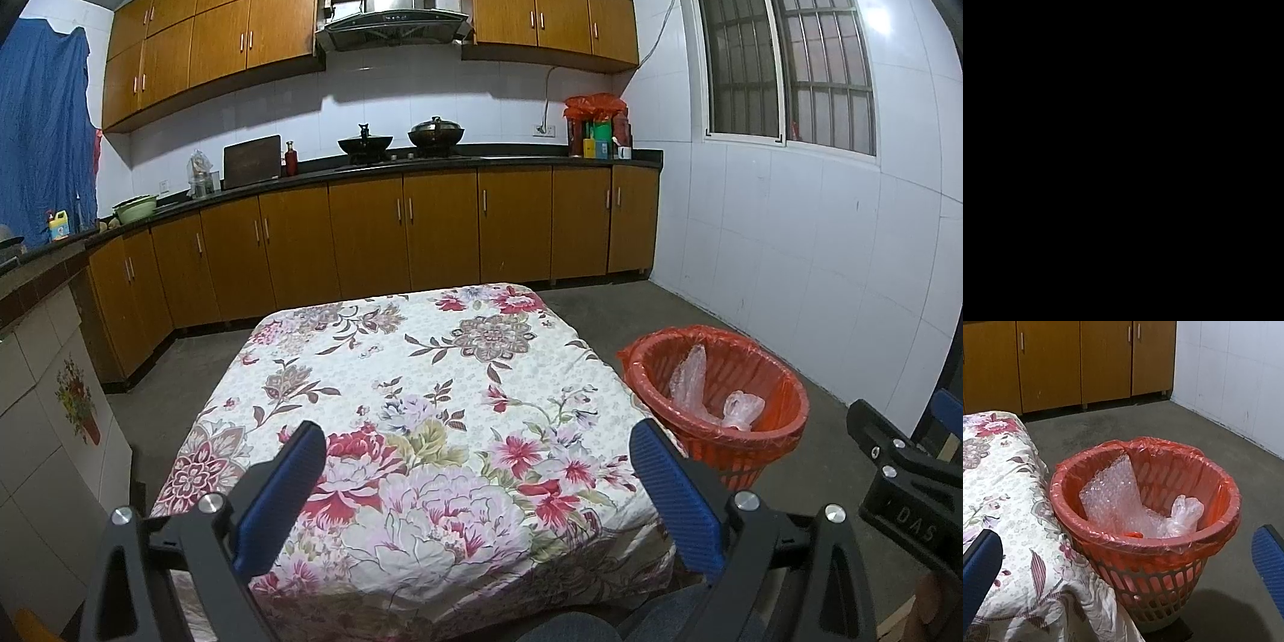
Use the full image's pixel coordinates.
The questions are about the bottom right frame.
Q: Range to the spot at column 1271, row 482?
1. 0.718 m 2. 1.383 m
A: 2
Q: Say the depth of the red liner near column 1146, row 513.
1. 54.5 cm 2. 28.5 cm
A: 1
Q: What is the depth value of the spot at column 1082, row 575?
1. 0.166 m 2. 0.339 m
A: 2
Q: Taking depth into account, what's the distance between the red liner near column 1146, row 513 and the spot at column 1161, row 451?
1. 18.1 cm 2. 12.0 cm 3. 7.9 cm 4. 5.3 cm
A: 2
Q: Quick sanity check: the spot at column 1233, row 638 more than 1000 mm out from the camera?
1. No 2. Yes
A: 1
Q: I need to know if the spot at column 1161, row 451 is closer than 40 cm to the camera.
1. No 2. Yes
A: 1
